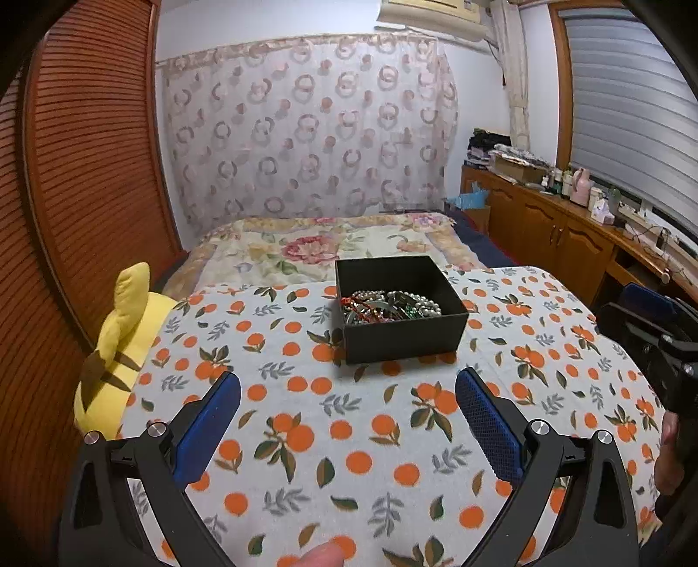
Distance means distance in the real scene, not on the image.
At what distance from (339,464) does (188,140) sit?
7.330 feet

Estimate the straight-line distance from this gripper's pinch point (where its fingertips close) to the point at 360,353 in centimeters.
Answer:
13.8

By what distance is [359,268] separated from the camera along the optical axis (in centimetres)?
35.0

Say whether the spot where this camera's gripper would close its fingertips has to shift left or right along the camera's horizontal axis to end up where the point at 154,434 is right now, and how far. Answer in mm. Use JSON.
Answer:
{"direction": "left", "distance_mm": 58}

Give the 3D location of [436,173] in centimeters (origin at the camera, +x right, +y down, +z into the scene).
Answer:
(71.8, -101.9, 196.3)

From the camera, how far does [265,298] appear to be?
0.374m

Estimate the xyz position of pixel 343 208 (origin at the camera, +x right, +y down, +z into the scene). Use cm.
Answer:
(-4.8, -71.6, 208.2)

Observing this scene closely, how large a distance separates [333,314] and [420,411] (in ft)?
0.553

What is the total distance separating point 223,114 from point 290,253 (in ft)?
4.545

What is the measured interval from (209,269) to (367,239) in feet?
2.301

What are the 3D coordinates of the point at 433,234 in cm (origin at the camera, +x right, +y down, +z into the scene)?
(41.0, -30.6, 124.1)

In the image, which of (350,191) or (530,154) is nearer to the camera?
(530,154)

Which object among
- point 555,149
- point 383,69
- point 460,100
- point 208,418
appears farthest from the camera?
point 460,100

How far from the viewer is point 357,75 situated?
1.478 meters

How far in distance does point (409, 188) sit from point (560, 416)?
2110 mm

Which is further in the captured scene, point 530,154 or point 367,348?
point 530,154

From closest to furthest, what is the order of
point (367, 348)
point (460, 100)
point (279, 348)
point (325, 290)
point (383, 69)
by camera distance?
point (367, 348) → point (279, 348) → point (325, 290) → point (383, 69) → point (460, 100)

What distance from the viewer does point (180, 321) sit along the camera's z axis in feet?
1.092

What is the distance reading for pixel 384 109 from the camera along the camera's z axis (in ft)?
5.422

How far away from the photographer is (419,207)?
212.0 cm

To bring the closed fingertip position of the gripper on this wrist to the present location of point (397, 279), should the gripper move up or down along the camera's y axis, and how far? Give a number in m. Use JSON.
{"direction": "up", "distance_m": 0.059}

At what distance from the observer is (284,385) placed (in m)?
0.254

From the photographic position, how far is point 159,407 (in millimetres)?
217

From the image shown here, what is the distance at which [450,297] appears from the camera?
290 mm

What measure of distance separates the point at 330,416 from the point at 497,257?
109.2 cm

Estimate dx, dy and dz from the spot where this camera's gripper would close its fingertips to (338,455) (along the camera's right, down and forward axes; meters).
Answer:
(-0.009, 0.096, 0.064)

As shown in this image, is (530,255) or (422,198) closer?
(530,255)
